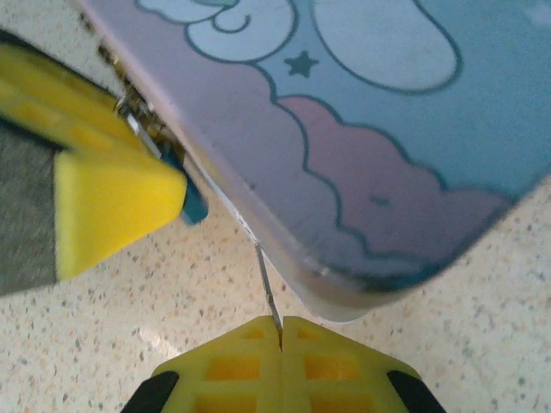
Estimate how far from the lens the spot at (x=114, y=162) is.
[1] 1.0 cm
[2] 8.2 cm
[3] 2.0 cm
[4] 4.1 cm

2

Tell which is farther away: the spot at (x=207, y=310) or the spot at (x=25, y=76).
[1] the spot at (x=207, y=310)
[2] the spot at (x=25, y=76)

1

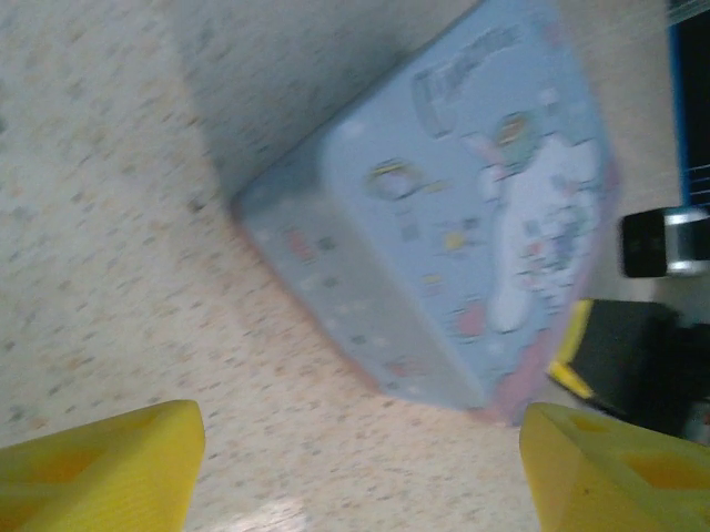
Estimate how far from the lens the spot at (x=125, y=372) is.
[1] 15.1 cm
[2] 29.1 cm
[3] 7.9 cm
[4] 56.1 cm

1

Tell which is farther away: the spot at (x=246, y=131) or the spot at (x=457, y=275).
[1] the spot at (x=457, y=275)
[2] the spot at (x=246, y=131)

2

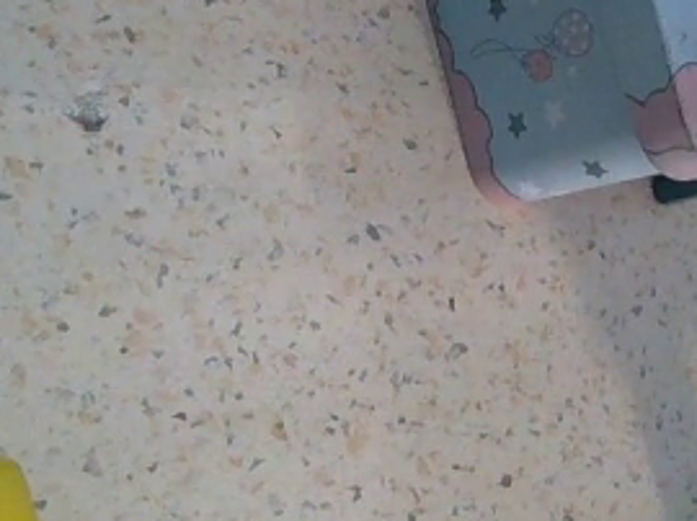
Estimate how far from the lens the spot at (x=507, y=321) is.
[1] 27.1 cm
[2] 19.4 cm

1

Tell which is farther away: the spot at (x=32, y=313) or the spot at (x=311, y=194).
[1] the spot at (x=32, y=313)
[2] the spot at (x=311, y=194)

2

